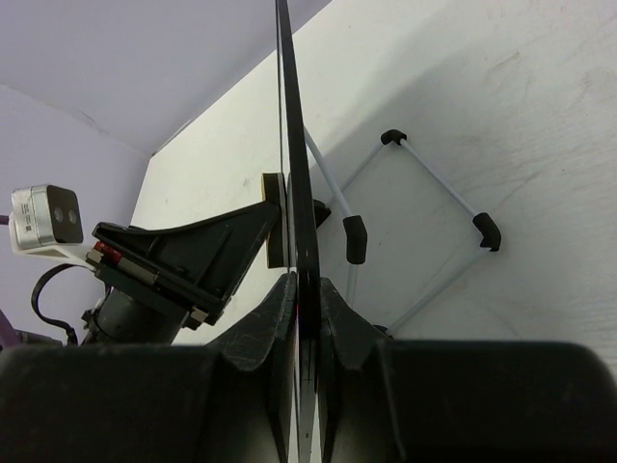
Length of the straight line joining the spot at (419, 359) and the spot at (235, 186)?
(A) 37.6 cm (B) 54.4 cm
B
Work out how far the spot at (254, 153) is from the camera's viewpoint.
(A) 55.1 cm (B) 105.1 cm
A
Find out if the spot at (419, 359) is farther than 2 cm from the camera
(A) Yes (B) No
A
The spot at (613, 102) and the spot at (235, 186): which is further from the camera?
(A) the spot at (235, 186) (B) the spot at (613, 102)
A
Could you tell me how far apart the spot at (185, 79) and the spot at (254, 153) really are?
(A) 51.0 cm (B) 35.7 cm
B
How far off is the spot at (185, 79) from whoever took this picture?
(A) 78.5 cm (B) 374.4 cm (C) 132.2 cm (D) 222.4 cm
A
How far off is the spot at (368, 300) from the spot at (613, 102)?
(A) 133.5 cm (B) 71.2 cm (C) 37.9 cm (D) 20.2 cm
D
